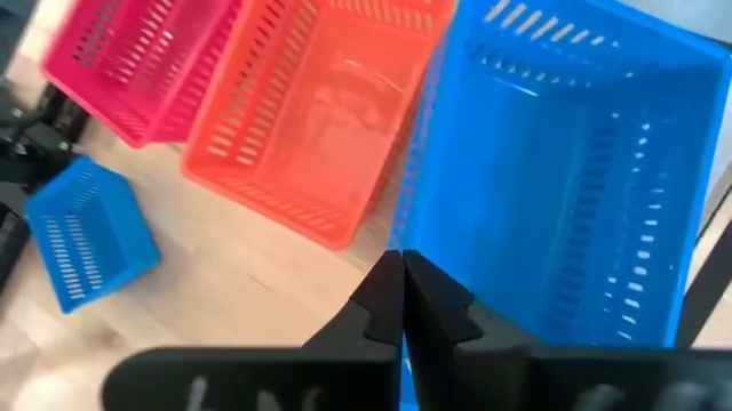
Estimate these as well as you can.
(1) Estimate depth: pixel (228, 233). [cm] A rough figure will do.
Solution: 44
(2) Which one is closer to the lens, pixel (87, 72) or pixel (168, 126), in this image?
Solution: pixel (168, 126)
(3) Estimate the distance between the camera and pixel (97, 107). [cm] A rough figure will do.
Solution: 24
(4) Need depth of pixel (241, 287) from the camera. [cm] A rough figure will do.
Solution: 43
(5) depth of pixel (310, 142)
[cm] A rough figure will do.
Solution: 26
